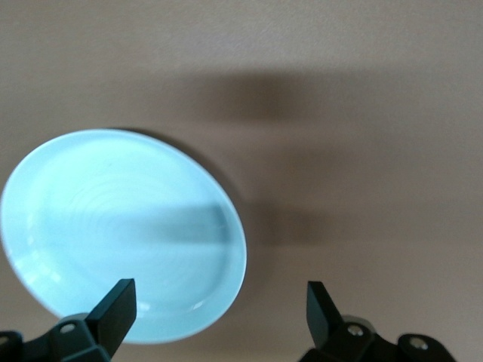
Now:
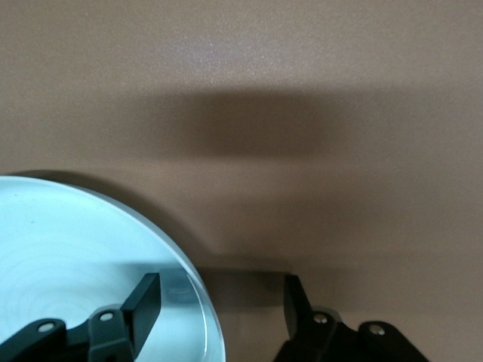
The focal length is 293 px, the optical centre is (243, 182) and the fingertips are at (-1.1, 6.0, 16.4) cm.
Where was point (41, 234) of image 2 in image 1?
[116, 173]
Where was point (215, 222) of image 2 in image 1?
[245, 168]
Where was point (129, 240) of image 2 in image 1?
[183, 180]
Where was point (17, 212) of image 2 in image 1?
[101, 157]
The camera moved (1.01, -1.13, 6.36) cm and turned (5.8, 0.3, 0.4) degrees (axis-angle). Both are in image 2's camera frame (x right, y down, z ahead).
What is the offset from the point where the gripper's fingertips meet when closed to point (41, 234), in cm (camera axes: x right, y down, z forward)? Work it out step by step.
In image 1: (116, 173)
Lens distortion: small
Corrected for the turn = (116, 173) rotated by (-5.8, -0.3, -0.4) degrees = (114, 204)
Shift in x = 114 - 41 = 73 px
Pixels from centre = 114 - 243 = -129 px
Depth = (focal length · move right - pixels from centre · move ahead) / shift = (293 · 1.01 - (-129) · 6.36) / 73 = (295.93 - (-820.44)) / 73 = 1116.37 / 73 = 15.3 cm
Right of the camera ≈ -10.7 cm
Down from the camera ≈ 2.8 cm
Offset = (right, down, depth) - fingertips = (-10.7, 2.8, 15.3) - (-1.1, 6.0, 16.4) = (-9.6, -3.2, -1.1) cm
If I closed now, would that point be between the fingertips? no
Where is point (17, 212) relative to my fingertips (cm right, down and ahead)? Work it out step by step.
In image 1: (101, 157)
Lens distortion: small
Corrected for the turn = (101, 157) rotated by (-5.8, -0.3, -0.4) degrees = (100, 188)
Shift in x = 100 - 17 = 83 px
Pixels from centre = 100 - 243 = -143 px
Depth = (focal length · move right - pixels from centre · move ahead) / shift = (293 · 1.01 - (-143) · 6.36) / 83 = (295.93 - (-909.48)) / 83 = 1205.41 / 83 = 14.5 cm
Right of the camera = (x - centre x) · depth / focal length = (17 - 243) · 14.5 / 293 = -11.2 cm
Down from the camera = (y - centre y) · depth / focal length = (212 - 182) · 14.5 / 293 = 1.5 cm
Offset = (right, down, depth) - fingertips = (-11.2, 1.5, 14.5) - (-1.1, 6.0, 16.4) = (-10.1, -4.5, -1.9) cm
If I closed now, would that point be between the fingertips? no
